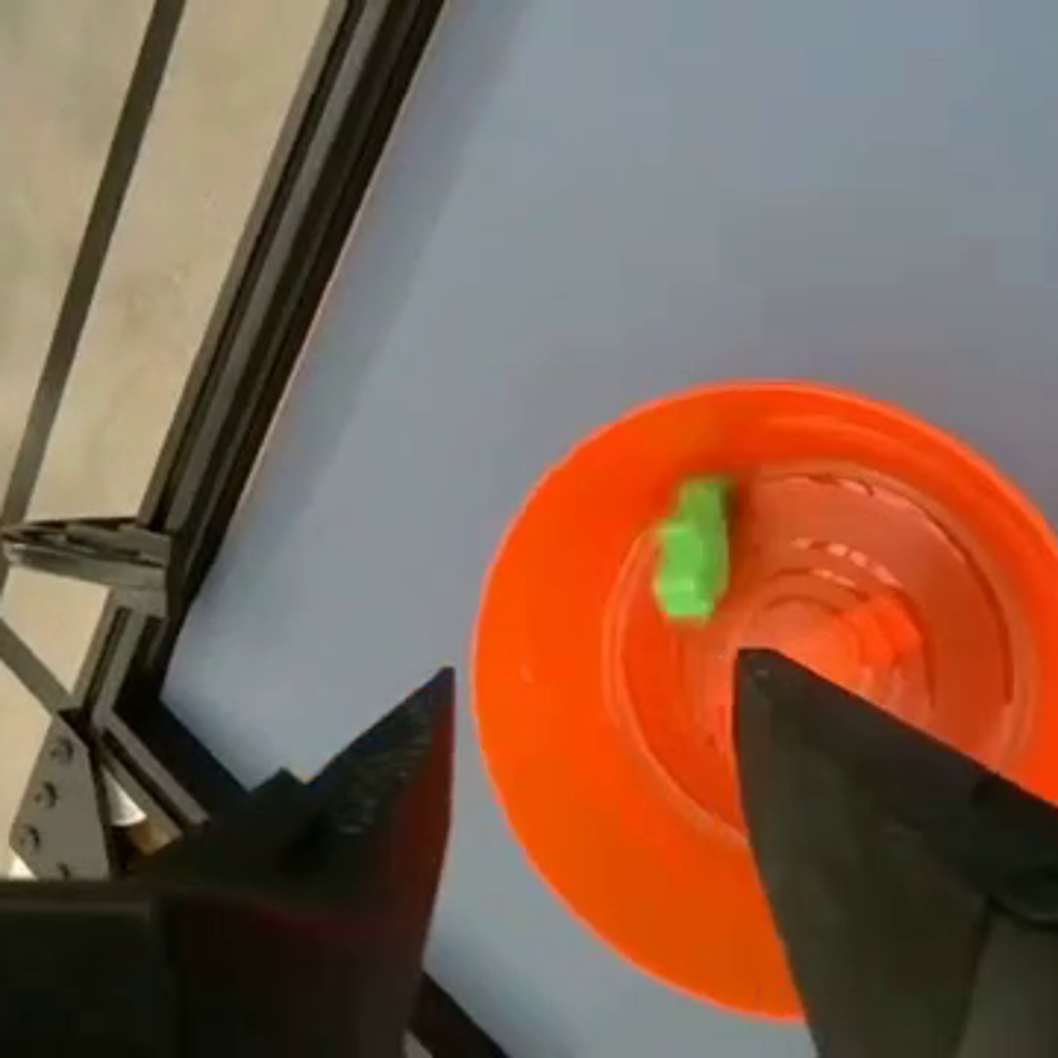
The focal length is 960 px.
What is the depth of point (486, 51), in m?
0.25
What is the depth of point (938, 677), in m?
0.20
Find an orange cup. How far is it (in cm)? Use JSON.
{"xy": [906, 583], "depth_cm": 19.9}
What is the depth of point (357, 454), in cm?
27.9
